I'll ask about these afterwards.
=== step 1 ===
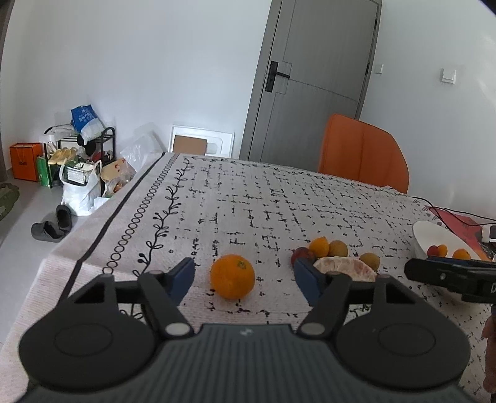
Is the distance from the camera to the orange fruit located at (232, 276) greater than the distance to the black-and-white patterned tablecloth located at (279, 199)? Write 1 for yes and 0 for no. 0
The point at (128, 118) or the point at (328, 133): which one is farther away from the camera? The point at (128, 118) lies farther out.
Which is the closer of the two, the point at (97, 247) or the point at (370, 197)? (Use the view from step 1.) The point at (97, 247), it seems.
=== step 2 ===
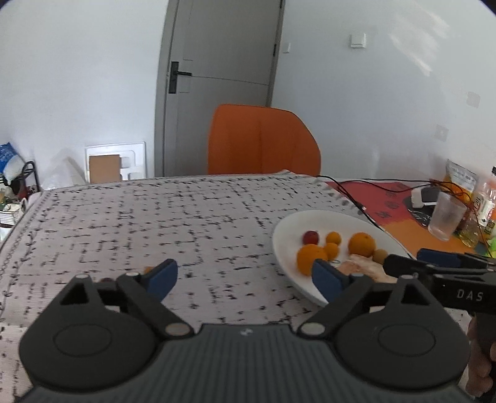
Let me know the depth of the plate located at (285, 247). 28.5 cm, roughly.
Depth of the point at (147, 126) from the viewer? Estimated at 145.6 cm.
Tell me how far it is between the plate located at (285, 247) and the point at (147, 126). Looks like 152.3 cm.
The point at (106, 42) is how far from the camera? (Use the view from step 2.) Around 103.0 cm.
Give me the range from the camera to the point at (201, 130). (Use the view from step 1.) Estimated at 160.3 cm.
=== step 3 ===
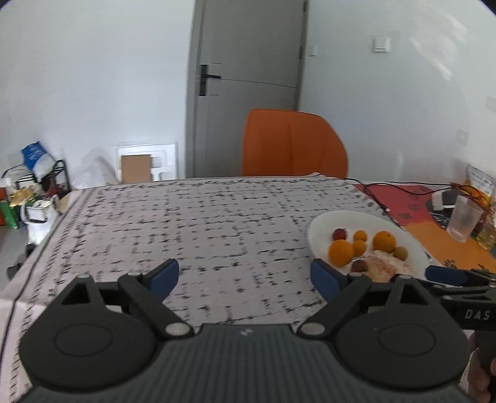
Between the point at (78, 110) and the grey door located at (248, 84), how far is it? Close to 130.0 cm.
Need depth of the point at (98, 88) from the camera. About 123.5 cm.
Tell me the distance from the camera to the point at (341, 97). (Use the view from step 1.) Its depth is about 154.8 cm.
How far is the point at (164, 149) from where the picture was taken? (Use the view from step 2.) 158.4 cm.
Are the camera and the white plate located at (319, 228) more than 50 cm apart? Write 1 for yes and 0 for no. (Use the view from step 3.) 0
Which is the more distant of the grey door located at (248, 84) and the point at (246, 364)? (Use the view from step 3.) The grey door located at (248, 84), it's more distant.
